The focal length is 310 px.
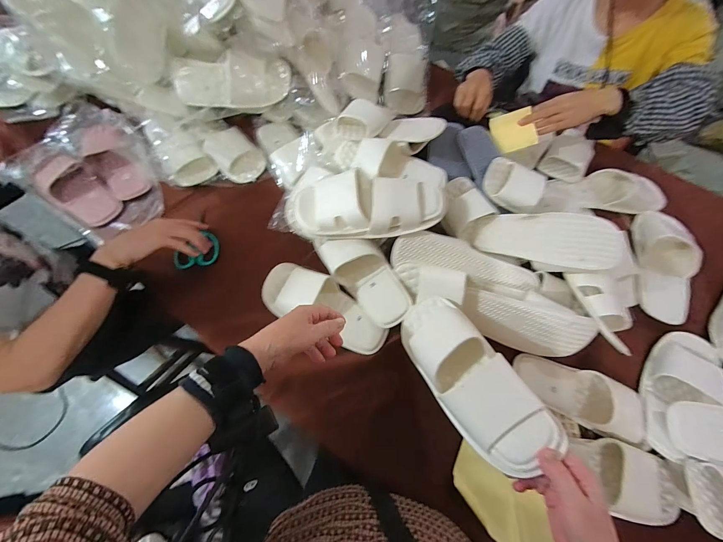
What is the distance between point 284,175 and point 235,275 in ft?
0.839

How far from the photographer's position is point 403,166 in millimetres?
632

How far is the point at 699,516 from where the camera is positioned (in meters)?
0.421

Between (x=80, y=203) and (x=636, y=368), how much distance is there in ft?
3.798

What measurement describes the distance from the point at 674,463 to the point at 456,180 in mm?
598

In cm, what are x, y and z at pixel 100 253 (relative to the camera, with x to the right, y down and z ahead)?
(-44.1, -3.0, 51.6)

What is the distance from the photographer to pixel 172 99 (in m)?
0.691

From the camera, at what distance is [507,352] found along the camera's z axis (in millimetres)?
559

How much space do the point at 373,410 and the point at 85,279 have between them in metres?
0.513

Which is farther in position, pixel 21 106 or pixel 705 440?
pixel 21 106

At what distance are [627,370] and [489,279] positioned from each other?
286mm

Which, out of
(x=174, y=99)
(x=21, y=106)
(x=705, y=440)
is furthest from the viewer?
(x=21, y=106)

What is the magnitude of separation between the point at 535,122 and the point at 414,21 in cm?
46.3

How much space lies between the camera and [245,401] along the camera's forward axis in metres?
0.338

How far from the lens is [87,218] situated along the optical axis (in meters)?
0.651

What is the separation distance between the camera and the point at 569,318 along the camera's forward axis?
1.639 feet

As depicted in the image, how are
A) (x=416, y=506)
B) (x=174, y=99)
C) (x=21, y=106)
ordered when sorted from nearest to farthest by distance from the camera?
(x=416, y=506), (x=174, y=99), (x=21, y=106)

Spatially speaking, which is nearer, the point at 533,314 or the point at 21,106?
the point at 533,314

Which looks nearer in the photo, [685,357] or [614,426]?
[614,426]

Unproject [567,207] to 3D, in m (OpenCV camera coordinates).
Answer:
(0.456, -0.140, 0.676)

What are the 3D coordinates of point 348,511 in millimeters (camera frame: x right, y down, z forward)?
(-15, 278, 354)

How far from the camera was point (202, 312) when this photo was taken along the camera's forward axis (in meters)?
0.664

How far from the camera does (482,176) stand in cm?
65.1
